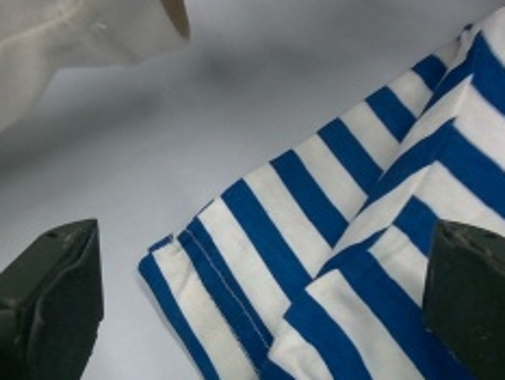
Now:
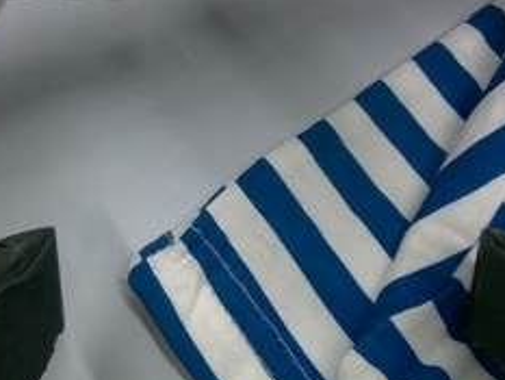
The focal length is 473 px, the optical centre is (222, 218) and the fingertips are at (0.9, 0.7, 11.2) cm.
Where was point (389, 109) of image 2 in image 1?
[343, 139]
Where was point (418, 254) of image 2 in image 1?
[346, 240]
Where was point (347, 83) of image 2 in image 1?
[314, 120]
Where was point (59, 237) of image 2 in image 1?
[100, 229]
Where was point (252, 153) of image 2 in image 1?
[234, 175]
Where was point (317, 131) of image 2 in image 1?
[285, 158]
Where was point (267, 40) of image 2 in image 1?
[254, 88]
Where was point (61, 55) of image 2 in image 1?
[100, 104]
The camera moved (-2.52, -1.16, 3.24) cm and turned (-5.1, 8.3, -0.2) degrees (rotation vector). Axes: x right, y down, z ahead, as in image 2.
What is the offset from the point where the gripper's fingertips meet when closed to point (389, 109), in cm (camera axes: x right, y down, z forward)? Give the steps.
Match in image 1: (343, 139)
Lens distortion: small
With the camera's turn undone = (343, 139) rotated by (5.1, -8.3, 0.2) degrees = (274, 98)
Parallax in x = 274 - 389 = -115 px
Pixels from centre = 274 - 222 = 52 px
Depth = (focal length · move right - pixels from centre · move ahead) / parallax = (473 · (-2.52) - 52 · 3.24) / (-115) = (-1191.96 - 168.48) / (-115) = -1360.44 / (-115) = 11.8 cm
Right of the camera = (x - centre x) · depth / focal length = (389 - 222) · 11.8 / 473 = 4.2 cm
Down from the camera = (y - centre y) · depth / focal length = (109 - 218) · 11.8 / 473 = -2.7 cm
Offset = (right, down, depth) - fingertips = (4.2, -2.7, 11.8) - (0.9, 0.7, 11.2) = (3.3, -3.4, 0.6) cm
Between the fingers? no
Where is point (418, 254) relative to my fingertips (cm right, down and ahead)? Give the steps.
Match in image 1: (346, 240)
Lens distortion: small
With the camera's turn undone = (346, 240) rotated by (5.1, -8.3, 0.2) degrees = (275, 198)
Parallax in x = 275 - 418 = -143 px
Pixels from centre = 275 - 222 = 53 px
Depth = (focal length · move right - pixels from centre · move ahead) / parallax = (473 · (-2.52) - 53 · 3.24) / (-143) = (-1191.96 - 171.72) / (-143) = -1363.68 / (-143) = 9.5 cm
Right of the camera = (x - centre x) · depth / focal length = (418 - 222) · 9.5 / 473 = 3.9 cm
Down from the camera = (y - centre y) · depth / focal length = (254 - 218) · 9.5 / 473 = 0.7 cm
Offset = (right, down, depth) - fingertips = (3.9, 0.7, 9.5) - (0.9, 0.7, 11.2) = (3.0, 0.0, -1.7) cm
Between the fingers? maybe
